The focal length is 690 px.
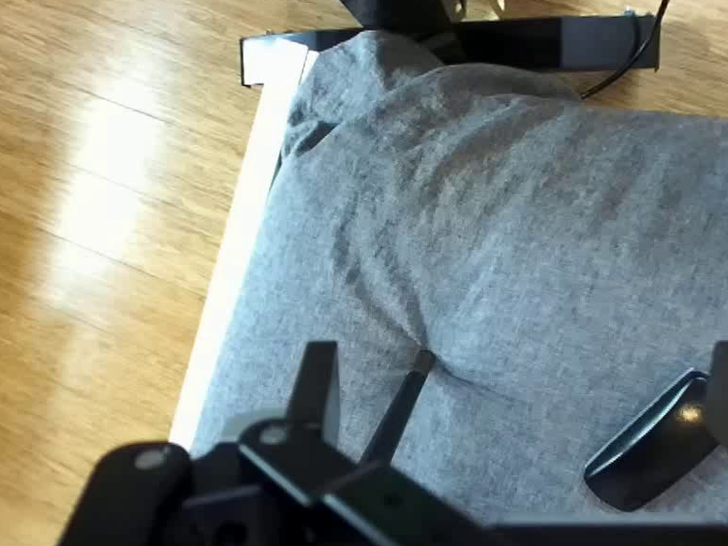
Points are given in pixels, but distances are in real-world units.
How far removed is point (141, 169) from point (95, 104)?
5.69 inches

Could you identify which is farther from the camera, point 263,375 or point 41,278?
point 41,278

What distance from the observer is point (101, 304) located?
1.291m

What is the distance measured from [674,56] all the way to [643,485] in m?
0.721

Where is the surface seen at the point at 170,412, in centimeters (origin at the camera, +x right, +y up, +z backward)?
(-35.5, -25.8, -127.4)

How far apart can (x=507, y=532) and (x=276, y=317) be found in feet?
2.125

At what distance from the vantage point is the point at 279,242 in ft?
2.407

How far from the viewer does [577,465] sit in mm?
647

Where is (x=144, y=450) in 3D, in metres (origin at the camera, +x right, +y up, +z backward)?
(-0.034, -0.028, -0.108)

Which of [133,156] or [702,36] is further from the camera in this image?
[133,156]

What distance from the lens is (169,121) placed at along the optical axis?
122.4cm

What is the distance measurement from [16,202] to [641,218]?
1.146 m

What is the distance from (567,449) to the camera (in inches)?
25.52

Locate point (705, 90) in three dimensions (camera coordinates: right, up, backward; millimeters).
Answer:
(526, 281, -1042)

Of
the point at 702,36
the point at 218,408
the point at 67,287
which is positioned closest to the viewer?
the point at 218,408

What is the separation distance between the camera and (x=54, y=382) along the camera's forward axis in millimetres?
1333

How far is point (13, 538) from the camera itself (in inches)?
55.04

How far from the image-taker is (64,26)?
1.263m

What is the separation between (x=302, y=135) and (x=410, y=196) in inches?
5.79

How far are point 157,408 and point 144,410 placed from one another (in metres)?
0.028

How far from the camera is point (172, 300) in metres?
1.251

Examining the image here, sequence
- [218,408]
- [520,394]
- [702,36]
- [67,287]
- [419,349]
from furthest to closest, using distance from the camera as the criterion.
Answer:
[67,287] > [702,36] > [218,408] > [419,349] > [520,394]

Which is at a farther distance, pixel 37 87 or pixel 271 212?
pixel 37 87
